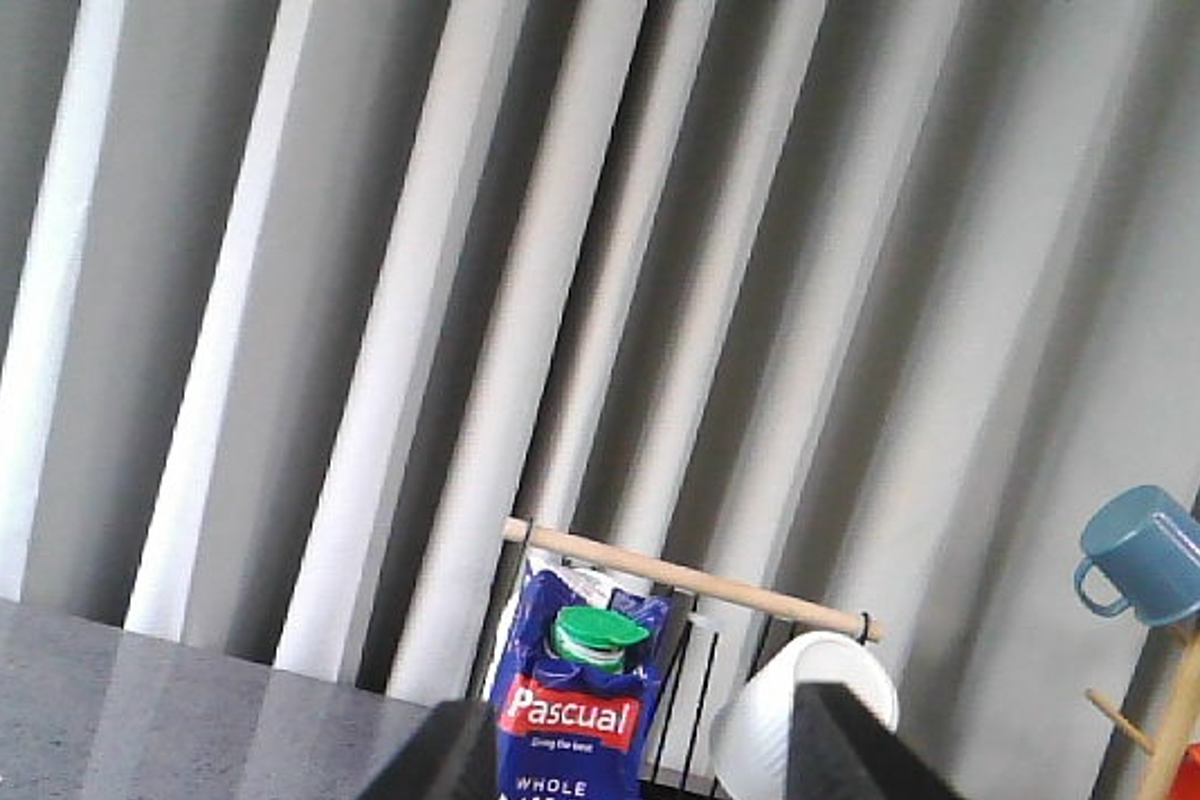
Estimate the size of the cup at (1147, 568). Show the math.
Actual size ~ 9.2 cm
Endpoints: (1090, 520), (1199, 611)
Size in the image = sqrt((1199 - 1090)**2 + (611 - 520)**2) = 142 px
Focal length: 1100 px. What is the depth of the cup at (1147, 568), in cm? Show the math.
Distance from the camera = focal length * actual size / size in the image = 1100 * 9.2 / 142 = 71.3 cm
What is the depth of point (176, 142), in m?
0.77
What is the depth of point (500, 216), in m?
0.81
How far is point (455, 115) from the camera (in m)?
0.76
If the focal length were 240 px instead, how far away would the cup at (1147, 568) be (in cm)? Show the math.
Distance from the camera = focal length * actual size / size in the image = 240 * 9.2 / 142 = 15.5 cm
